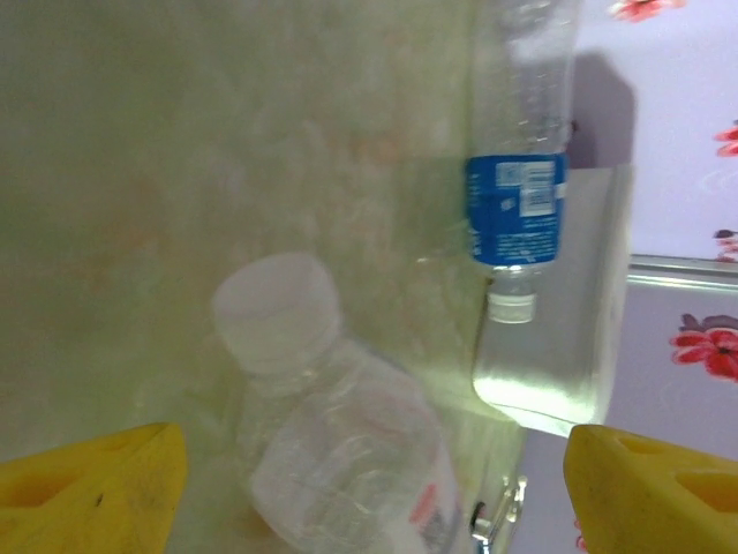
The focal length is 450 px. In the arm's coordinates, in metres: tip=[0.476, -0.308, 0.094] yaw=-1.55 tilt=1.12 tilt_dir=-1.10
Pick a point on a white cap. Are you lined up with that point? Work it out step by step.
White cap: at (270, 291)
Where the gripper would land if lowered vertically: (166, 367)
Offset right in the picture ≈ 0.038 m
Offset up in the picture ≈ 0.017 m
Picture right, in the arm's axes = (cos(yaw), sin(yaw)) = (cos(-1.55), sin(-1.55)) = (0.021, -1.000)
Picture up, in the arm's axes = (-sin(yaw), cos(yaw)) = (1.000, 0.021)
Move = offset right × picture right + offset up × picture up = 0.038 × (0.021, -1.000) + 0.017 × (1.000, 0.021) = (0.018, -0.038) m
Target = tip + move = (0.476, -0.308) + (0.018, -0.038) = (0.494, -0.346) m
Length of the move = √(0.018² + (-0.038)²) = 0.042 m
Lined up (within 0.02 m)? 0.042 ≥ 0.02, so no
